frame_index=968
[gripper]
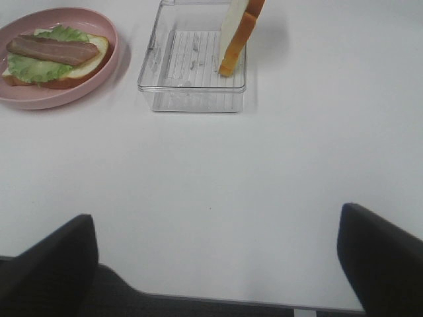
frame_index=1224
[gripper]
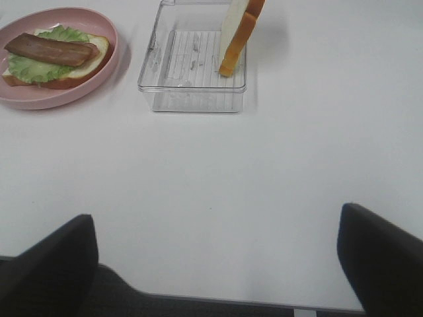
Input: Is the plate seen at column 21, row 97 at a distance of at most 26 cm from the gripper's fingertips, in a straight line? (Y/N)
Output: N.
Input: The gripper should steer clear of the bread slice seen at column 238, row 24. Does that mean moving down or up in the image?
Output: Down.
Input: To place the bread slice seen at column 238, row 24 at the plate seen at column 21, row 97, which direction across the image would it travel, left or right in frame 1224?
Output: Left.
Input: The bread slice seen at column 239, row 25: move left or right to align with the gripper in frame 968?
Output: Left.
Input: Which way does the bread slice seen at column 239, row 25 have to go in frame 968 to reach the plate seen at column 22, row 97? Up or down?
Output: Down.
